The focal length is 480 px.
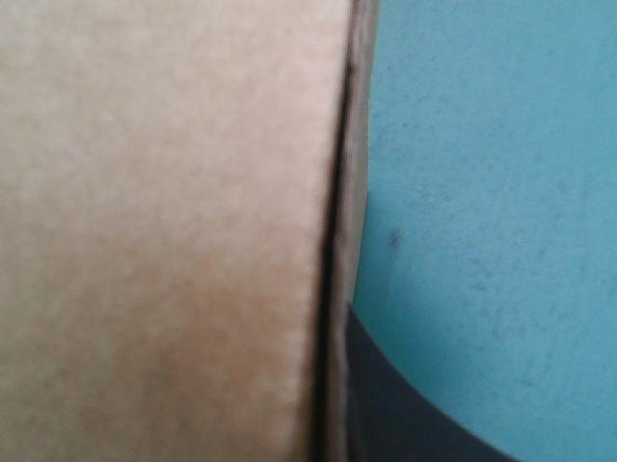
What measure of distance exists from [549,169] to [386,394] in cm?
19.3

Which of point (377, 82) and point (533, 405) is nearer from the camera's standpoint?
point (533, 405)

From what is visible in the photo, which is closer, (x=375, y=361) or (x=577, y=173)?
(x=375, y=361)

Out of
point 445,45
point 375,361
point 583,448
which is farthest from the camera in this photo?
point 445,45

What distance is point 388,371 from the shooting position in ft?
0.282

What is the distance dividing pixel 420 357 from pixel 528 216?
0.085 m

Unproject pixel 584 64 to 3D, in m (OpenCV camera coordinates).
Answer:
(0.137, -0.072, 0.237)

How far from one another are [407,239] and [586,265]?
81 mm

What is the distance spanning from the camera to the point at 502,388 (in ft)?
0.724

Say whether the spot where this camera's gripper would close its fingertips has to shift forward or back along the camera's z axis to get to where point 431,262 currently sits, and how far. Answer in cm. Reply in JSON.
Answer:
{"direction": "forward", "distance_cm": 11.2}

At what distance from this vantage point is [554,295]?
22.2 centimetres

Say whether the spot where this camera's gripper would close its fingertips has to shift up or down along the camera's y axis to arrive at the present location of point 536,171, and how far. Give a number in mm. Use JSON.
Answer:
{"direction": "up", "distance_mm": 50}

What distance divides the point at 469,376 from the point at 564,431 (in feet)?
0.149

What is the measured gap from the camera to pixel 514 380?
220 millimetres

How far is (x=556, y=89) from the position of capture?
238 mm

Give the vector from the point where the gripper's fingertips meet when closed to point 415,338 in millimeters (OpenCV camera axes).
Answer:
(51, 30, 108)

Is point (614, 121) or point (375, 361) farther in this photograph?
point (614, 121)

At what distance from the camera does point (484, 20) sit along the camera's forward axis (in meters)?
0.249

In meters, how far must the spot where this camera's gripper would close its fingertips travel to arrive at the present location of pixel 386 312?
0.120

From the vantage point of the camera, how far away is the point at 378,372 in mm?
85

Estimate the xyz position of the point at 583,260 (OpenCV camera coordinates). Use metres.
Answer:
(0.128, 0.024, 0.223)

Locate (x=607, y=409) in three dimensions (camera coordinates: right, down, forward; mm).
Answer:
(133, 89, 212)

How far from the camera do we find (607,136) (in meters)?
0.230

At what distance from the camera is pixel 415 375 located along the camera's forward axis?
8.97 inches

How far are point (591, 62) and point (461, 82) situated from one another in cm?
6.2

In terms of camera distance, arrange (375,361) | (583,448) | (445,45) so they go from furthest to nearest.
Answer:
(445,45) > (583,448) > (375,361)

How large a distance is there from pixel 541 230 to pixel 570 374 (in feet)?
0.217
